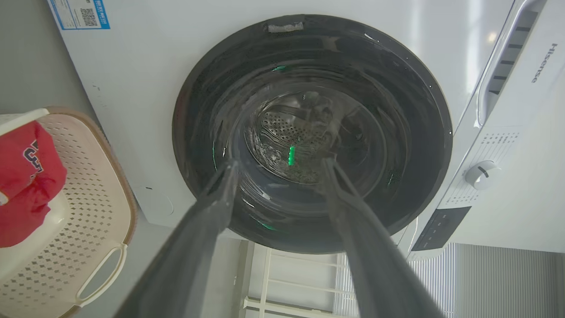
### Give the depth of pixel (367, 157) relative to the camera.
0.431 meters

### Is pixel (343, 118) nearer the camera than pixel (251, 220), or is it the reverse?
pixel (343, 118)

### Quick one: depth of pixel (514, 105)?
0.345 meters

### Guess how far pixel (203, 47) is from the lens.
0.358 meters

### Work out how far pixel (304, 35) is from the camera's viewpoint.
0.298 meters

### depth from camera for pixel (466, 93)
0.340 meters

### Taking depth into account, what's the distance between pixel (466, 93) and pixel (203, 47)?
0.432 meters

